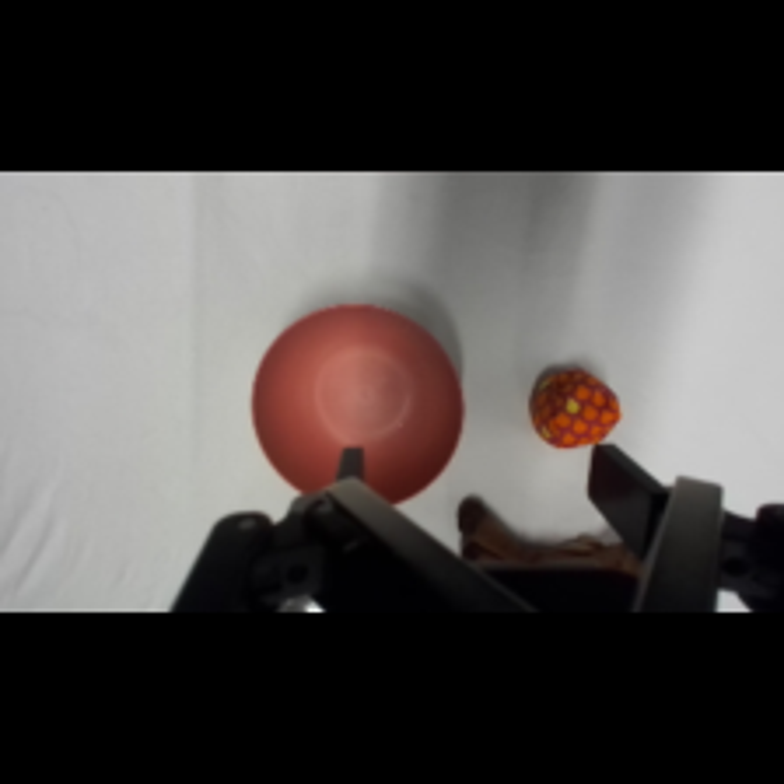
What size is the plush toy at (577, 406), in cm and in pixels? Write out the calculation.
Real size ~ 6.0 cm
Endpoints: (577, 372), (577, 446)
Size in pixels = 446 - 372 = 74 px
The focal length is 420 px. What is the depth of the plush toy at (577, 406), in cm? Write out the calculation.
Distance from the camera = focal length * real size / size in pixels = 420 * 6.0 / 74 = 34.1 cm
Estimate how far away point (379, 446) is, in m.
0.405
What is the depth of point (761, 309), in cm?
36.4
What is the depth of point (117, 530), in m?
0.449
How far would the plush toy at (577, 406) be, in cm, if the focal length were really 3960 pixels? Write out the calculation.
Distance from the camera = focal length * real size / size in pixels = 3960 * 6.0 / 74 = 321.1 cm
